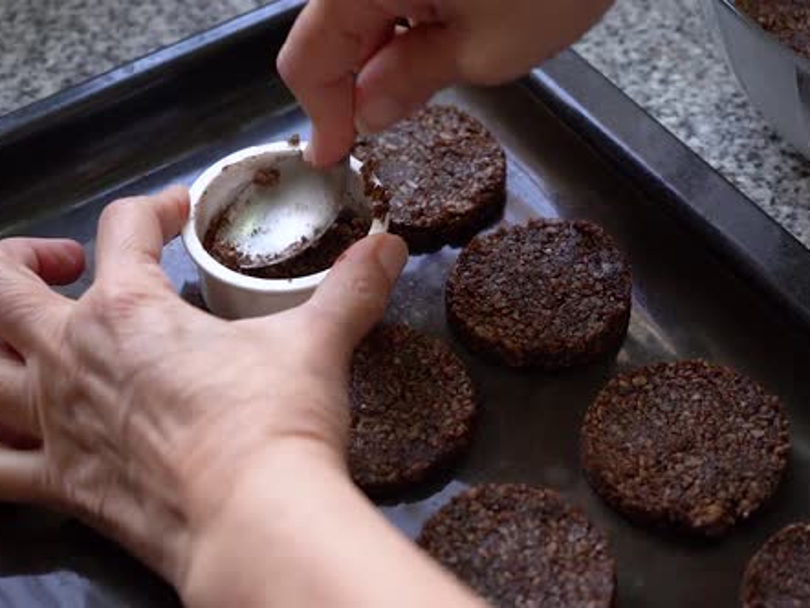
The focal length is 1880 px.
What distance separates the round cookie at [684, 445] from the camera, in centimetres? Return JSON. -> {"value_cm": 59.1}
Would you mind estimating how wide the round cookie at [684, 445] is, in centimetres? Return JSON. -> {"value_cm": 6.5}
